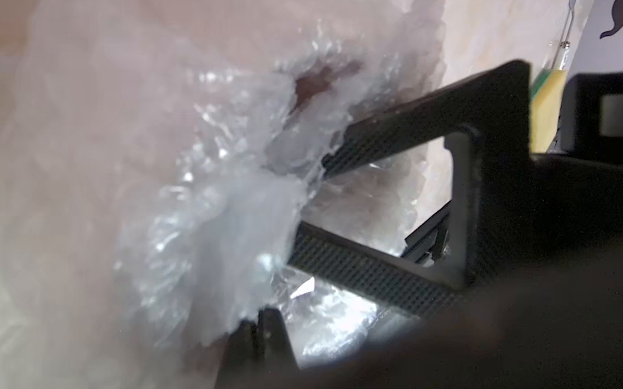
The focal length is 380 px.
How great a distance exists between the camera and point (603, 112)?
10.7cm

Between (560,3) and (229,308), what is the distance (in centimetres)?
50.5

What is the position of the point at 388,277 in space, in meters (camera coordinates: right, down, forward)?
(0.018, 0.018, 0.100)

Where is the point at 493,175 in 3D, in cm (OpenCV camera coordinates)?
(4.2, -0.5, 9.9)

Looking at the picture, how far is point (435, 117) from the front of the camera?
0.10m

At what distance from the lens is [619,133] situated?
0.344 feet

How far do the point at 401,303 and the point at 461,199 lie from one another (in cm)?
2.9

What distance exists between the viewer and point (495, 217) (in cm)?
10.1

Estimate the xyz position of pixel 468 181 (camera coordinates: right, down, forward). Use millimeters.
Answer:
(37, -4, 100)

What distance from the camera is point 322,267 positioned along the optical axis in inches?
3.83

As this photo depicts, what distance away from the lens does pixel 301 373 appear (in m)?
0.07

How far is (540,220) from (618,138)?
0.03 meters

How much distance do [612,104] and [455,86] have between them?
0.04m

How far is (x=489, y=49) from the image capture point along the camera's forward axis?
348 mm

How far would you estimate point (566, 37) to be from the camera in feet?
1.67

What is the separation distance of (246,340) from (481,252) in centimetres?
5.9

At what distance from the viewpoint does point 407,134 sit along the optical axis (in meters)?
0.10
